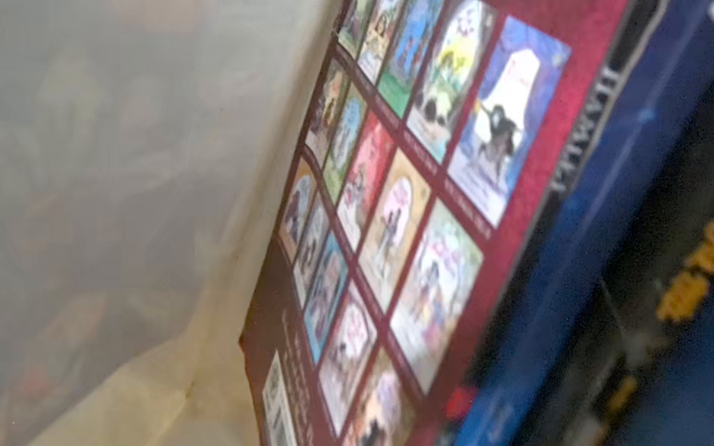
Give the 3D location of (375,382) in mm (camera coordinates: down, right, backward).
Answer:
(37, 6, -133)

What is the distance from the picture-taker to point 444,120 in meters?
0.12

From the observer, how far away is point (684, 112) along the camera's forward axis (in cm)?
7.0

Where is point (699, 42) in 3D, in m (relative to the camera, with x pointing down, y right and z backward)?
(-0.025, 0.051, -0.065)

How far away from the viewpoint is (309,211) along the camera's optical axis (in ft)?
0.67

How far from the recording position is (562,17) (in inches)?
3.33

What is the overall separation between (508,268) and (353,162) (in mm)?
94

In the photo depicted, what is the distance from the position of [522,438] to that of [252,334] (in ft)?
0.58

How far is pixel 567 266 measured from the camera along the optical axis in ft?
0.28

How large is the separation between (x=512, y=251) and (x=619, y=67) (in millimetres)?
35

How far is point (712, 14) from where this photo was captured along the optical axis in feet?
0.21

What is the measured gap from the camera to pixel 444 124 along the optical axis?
121 mm

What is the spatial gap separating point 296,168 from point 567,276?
167 millimetres

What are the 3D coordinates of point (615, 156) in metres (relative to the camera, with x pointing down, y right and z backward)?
(-0.010, 0.042, -0.076)

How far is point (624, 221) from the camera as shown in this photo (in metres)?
0.08

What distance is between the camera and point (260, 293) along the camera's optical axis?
258mm

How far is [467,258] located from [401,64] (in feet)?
0.24

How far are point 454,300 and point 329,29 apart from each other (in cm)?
14.9
